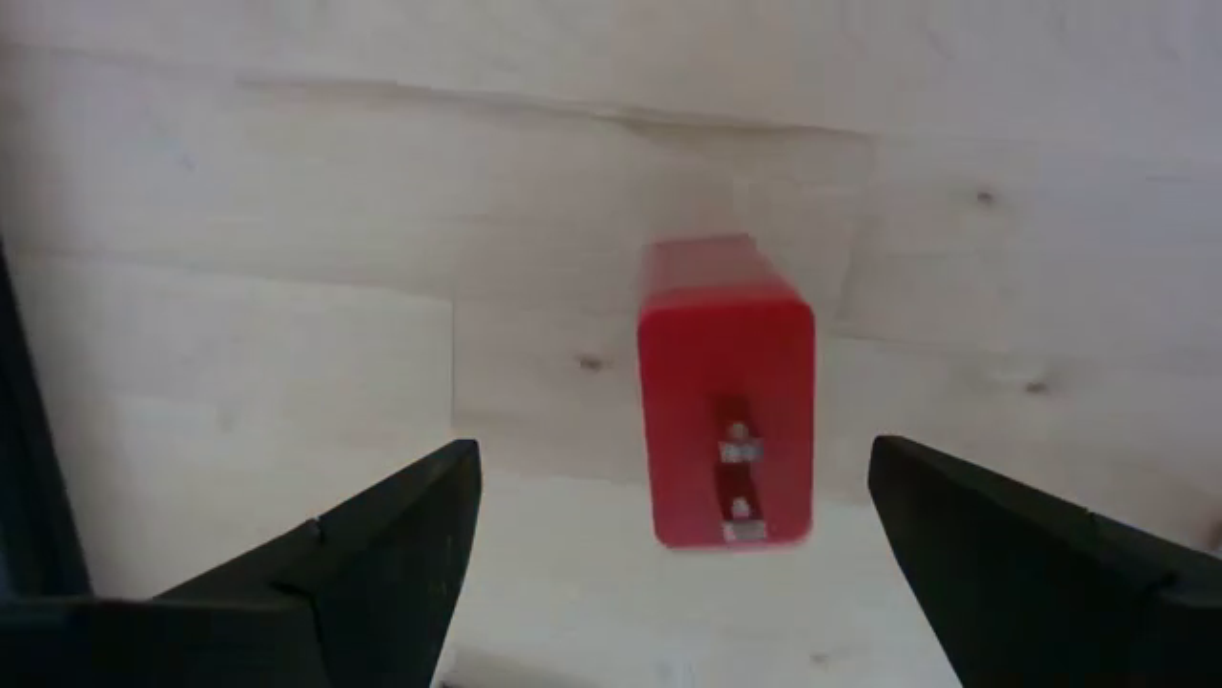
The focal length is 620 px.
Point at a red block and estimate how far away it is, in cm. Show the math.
Pixel: (726, 390)
Opposite edges: (642, 393), (814, 393)
Span in the image = 814 - 642 = 172 px
Real span ~ 2.6 cm
Distance = focal length * real span / span in the image = 620 * 2.6 / 172 = 9.4 cm
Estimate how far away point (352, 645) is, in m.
0.066
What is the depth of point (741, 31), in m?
0.131
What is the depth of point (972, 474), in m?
0.086
